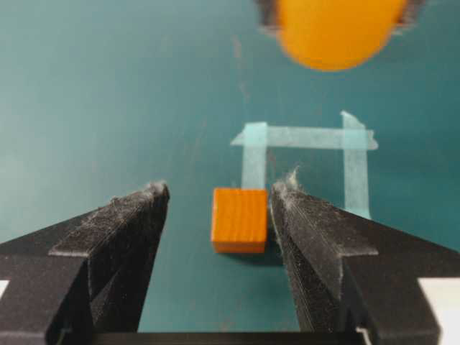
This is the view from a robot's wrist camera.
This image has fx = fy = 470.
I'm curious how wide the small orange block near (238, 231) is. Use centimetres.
2.5 cm
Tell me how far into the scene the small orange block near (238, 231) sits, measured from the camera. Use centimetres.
21.0 cm
